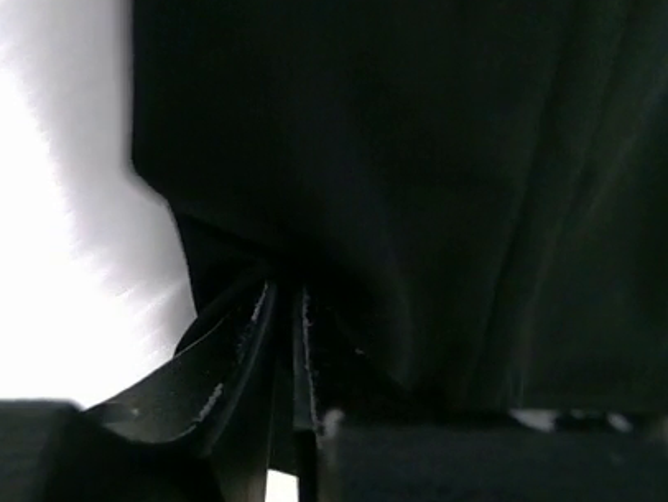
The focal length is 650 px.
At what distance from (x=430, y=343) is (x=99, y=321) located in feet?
0.280

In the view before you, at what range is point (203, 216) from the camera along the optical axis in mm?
137

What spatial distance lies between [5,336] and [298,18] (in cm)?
9.6

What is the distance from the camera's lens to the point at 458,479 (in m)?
0.032

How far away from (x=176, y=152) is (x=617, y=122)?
4.17 inches

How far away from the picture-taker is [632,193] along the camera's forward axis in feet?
0.583

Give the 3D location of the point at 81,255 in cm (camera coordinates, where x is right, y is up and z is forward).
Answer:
(-5.5, -0.1, 13.7)

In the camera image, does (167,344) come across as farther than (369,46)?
Yes

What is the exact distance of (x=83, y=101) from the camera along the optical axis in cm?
11.8

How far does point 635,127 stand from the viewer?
16.1 centimetres

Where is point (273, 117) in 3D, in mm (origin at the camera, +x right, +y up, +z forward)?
(-12, 27, 128)

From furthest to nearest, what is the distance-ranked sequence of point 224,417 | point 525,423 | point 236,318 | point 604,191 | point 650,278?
point 650,278
point 604,191
point 236,318
point 224,417
point 525,423

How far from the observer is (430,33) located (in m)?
0.131

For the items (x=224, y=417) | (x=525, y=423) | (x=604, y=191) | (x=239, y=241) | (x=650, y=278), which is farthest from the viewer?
(x=650, y=278)

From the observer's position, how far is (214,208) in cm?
13.6

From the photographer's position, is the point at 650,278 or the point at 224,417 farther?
the point at 650,278

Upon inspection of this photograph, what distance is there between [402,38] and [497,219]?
5.3cm

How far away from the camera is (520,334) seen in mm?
183

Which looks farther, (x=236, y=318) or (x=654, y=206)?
(x=654, y=206)

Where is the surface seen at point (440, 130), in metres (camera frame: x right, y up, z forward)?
(0.024, 0.027, 0.143)

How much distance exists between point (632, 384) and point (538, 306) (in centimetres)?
6.5

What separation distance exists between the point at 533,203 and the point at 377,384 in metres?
0.090

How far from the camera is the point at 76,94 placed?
11.7 cm
